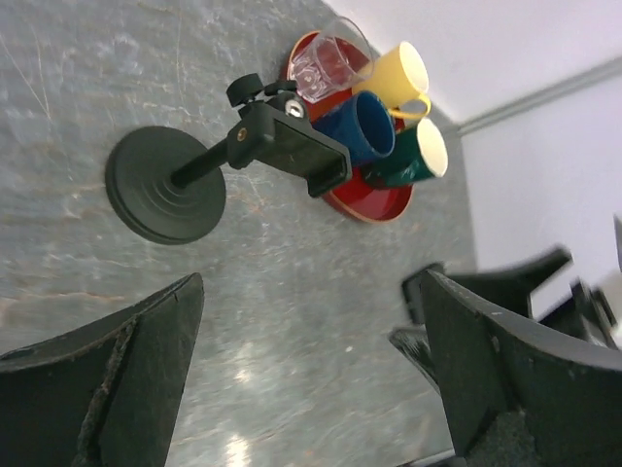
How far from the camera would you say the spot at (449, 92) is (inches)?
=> 35.0 in
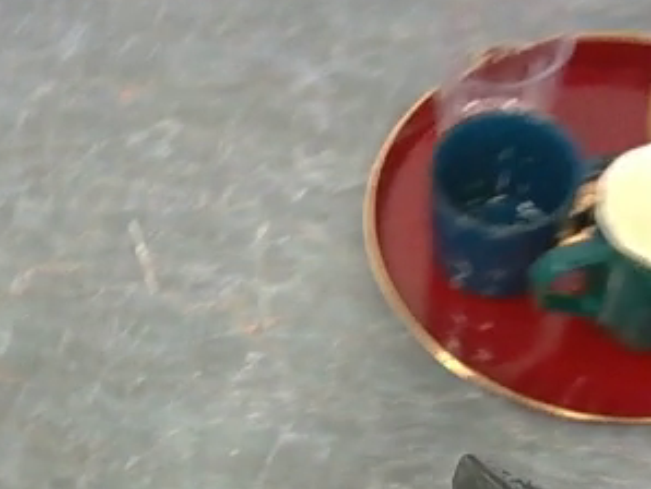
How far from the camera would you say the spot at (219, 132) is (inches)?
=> 26.7 in
